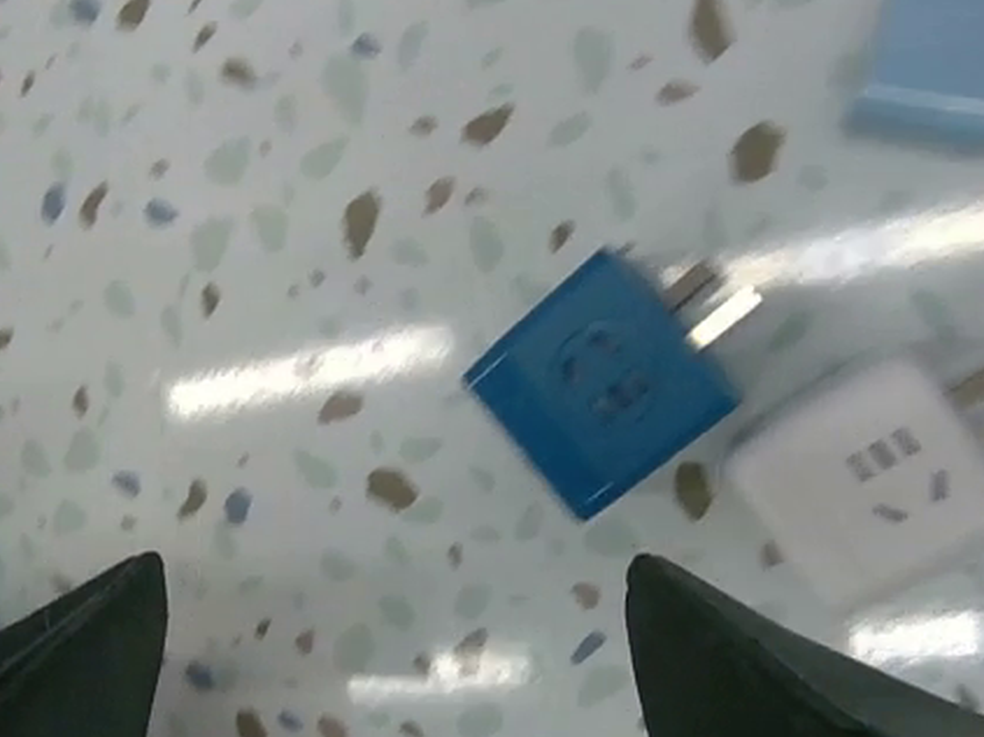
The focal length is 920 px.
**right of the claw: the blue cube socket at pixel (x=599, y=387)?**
yes

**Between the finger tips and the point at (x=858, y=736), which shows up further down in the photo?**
the point at (x=858, y=736)

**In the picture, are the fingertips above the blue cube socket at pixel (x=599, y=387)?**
no

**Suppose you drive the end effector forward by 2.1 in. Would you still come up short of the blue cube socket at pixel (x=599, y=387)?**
yes

